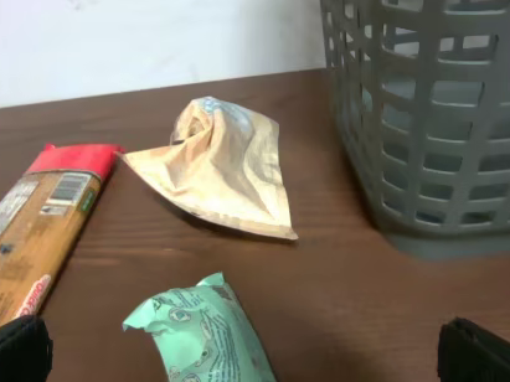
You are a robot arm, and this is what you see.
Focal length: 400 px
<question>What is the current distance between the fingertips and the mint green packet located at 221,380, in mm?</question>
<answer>Approximately 117 mm.</answer>
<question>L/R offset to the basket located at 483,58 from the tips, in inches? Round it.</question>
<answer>5 in to the right.</answer>
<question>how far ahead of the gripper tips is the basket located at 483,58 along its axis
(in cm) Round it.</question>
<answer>Approximately 13 cm.</answer>
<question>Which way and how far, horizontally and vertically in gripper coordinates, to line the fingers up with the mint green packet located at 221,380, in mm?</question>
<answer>10 mm to the left, 96 mm down.</answer>
